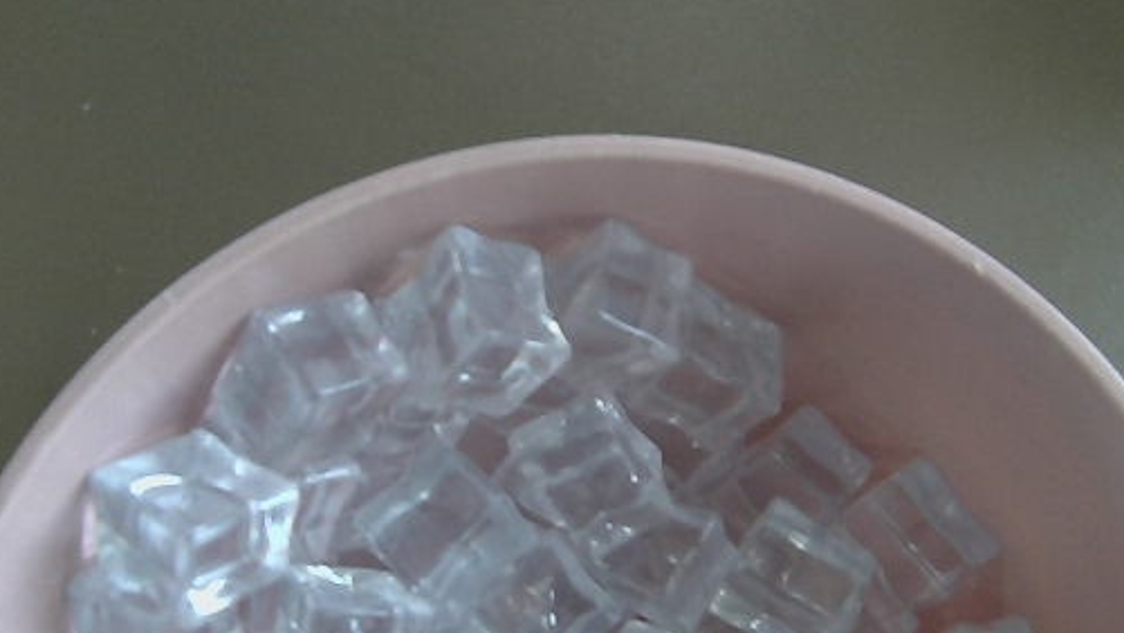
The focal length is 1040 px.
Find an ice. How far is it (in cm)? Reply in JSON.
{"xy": [315, 369], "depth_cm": 16.9}
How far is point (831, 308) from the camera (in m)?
0.183
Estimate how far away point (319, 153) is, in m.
0.248
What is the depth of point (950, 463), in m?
0.197
